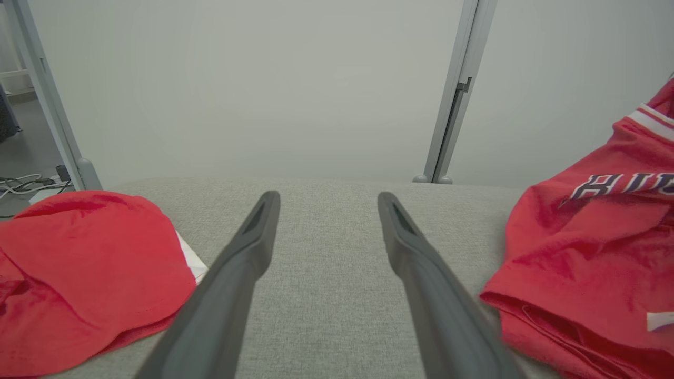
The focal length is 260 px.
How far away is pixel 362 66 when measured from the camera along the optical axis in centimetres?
59.4

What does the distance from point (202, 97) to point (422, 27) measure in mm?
539

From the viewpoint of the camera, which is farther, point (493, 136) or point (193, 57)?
point (493, 136)

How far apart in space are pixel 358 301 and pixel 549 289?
0.480ft

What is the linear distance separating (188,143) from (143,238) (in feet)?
1.688

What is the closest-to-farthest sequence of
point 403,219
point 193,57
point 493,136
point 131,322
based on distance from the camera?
1. point 403,219
2. point 131,322
3. point 193,57
4. point 493,136

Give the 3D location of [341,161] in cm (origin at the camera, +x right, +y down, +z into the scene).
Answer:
(1.6, -5.7, 70.6)

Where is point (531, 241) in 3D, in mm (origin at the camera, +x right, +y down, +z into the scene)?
(189, 58, 244)

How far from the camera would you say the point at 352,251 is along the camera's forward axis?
0.258 meters

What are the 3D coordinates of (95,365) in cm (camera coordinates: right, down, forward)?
(-15.7, 12.0, 15.9)

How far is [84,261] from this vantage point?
0.221 meters

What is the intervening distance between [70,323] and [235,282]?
211 mm

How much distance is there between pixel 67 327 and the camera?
0.172 meters

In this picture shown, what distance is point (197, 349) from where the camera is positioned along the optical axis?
5.2 centimetres

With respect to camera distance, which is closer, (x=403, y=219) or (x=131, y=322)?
(x=403, y=219)

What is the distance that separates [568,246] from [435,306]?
24.5 cm

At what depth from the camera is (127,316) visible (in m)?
0.178

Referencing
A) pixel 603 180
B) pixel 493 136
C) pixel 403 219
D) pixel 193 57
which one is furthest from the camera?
pixel 493 136

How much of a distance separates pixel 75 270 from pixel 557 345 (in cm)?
37.5

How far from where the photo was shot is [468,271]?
24.0 cm

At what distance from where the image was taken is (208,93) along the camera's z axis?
630 mm

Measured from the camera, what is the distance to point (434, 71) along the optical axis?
0.595 meters

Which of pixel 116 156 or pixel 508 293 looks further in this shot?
pixel 116 156
